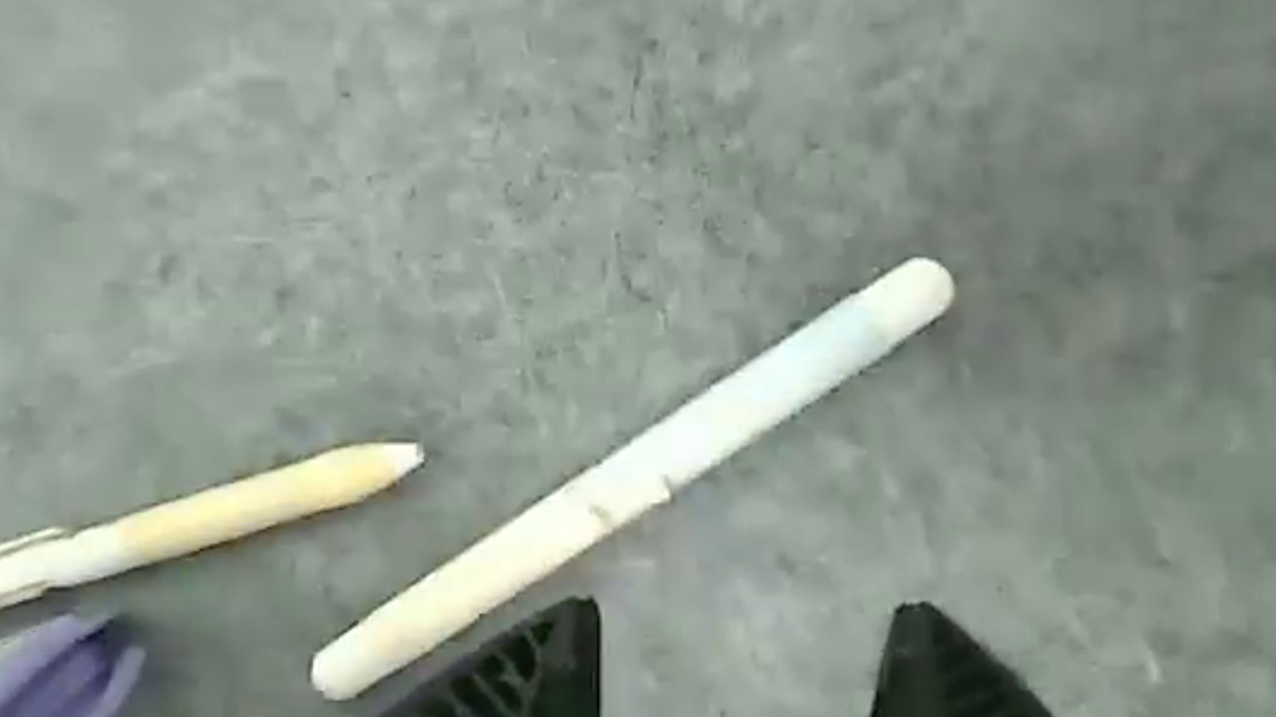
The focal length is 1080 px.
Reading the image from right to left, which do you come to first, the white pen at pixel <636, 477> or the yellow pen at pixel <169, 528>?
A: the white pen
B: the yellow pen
A

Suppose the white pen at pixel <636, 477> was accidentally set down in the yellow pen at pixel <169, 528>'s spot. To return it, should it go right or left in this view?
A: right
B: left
A

